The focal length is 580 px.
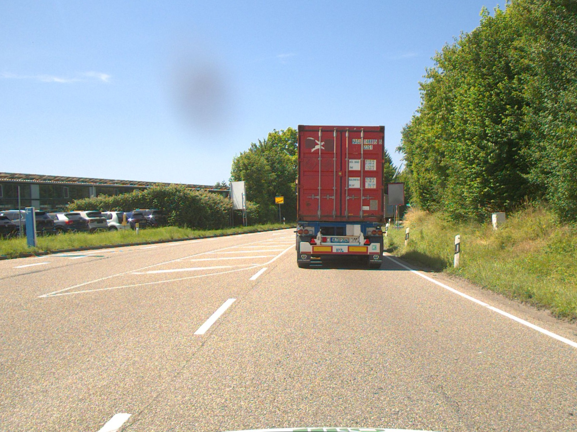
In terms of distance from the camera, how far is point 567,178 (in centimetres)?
1625

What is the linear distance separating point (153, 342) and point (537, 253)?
12345mm

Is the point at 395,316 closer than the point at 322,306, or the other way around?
the point at 395,316

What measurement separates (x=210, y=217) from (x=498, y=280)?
3464 centimetres

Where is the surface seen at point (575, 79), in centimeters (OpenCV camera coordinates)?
(754, -344, 1506)

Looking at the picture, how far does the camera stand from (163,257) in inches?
820

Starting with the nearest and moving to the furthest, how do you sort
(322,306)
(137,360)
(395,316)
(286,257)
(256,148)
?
(137,360) < (395,316) < (322,306) < (286,257) < (256,148)

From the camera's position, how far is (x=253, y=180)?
61475 millimetres

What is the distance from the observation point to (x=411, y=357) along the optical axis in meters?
6.27

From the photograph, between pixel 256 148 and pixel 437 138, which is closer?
pixel 437 138

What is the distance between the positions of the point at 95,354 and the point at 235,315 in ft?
8.45

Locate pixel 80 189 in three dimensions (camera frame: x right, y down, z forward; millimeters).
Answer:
(-20159, -2487, 57118)

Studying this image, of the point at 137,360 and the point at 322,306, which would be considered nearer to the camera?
the point at 137,360

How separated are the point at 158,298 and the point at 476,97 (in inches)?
633

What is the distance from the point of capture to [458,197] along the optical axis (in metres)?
27.1

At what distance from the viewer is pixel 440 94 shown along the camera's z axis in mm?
25915

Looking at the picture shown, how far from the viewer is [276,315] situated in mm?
8821

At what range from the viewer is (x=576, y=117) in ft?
48.2

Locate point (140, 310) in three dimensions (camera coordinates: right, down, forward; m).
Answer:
(-2.33, 1.43, 9.27)

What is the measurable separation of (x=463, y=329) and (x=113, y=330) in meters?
4.68

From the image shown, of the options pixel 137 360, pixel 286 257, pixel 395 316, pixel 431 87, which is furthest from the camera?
pixel 431 87

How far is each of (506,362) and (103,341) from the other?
466 cm

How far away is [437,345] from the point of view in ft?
22.6
